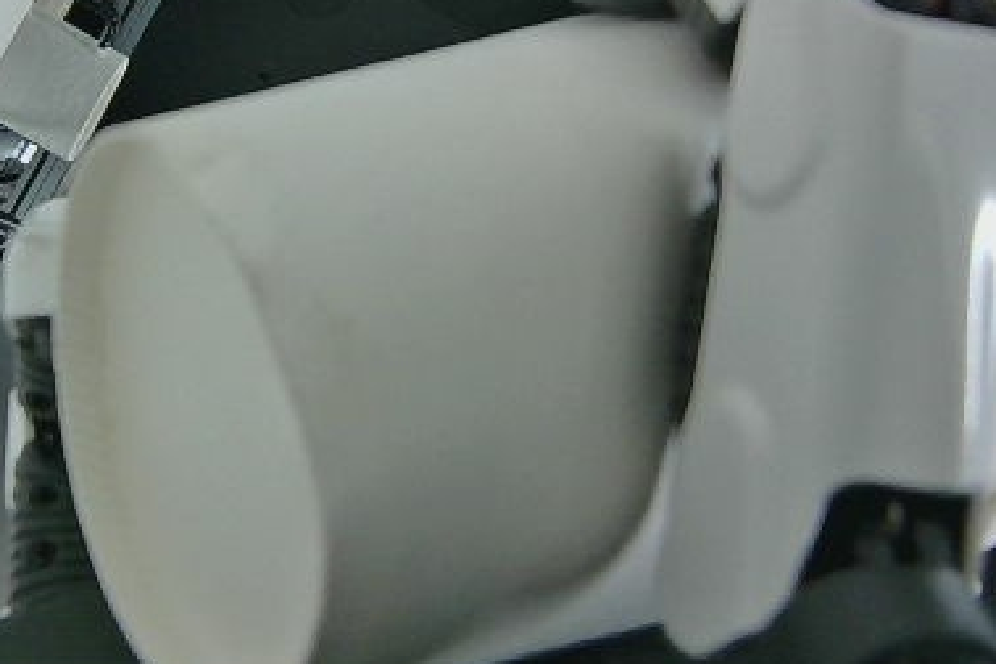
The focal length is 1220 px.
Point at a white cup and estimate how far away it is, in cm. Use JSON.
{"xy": [370, 312], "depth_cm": 9.8}
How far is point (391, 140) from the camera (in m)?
0.106
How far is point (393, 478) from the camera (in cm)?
9.6
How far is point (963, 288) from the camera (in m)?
0.087
